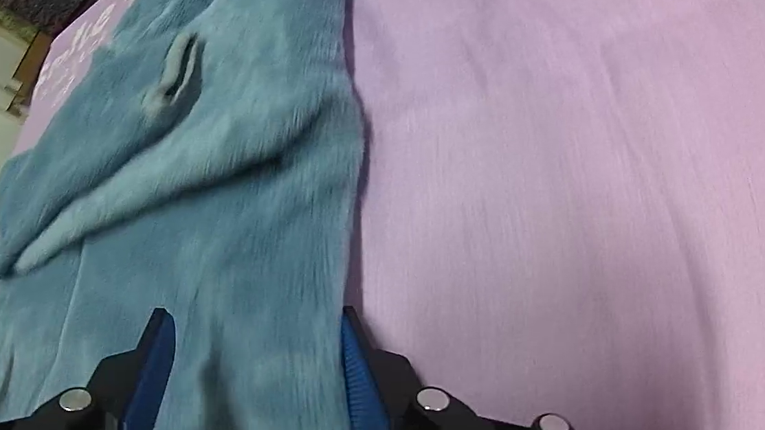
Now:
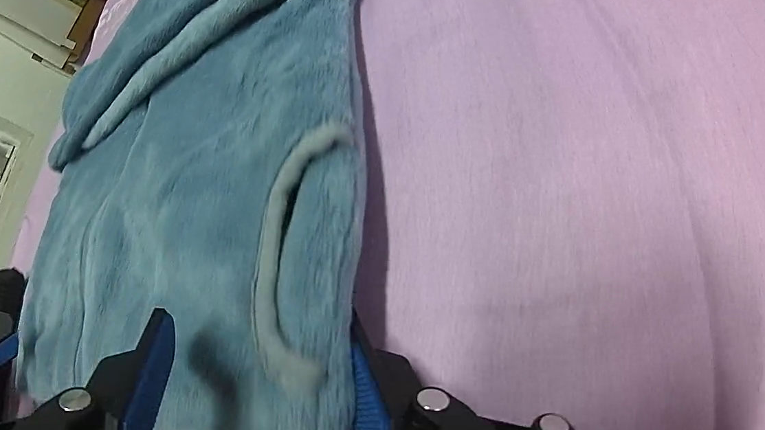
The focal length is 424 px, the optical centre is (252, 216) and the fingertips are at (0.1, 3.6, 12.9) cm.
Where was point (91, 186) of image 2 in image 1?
[27, 328]
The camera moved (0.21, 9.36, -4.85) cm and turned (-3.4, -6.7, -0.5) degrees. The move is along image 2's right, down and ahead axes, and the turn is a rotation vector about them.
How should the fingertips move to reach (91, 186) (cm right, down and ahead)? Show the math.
Same point in image 1: (27, 328)
Lens distortion: too large to triangulate
Estimated depth ≈ 33.4 cm
Right of the camera ≈ -13.4 cm
Down from the camera ≈ -2.5 cm
From the fingertips = (right, down, depth) - fingertips = (-13.4, -2.5, 33.4) - (0.1, 3.6, 12.9) = (-13.5, -6.1, 20.5) cm
Between the fingers? no
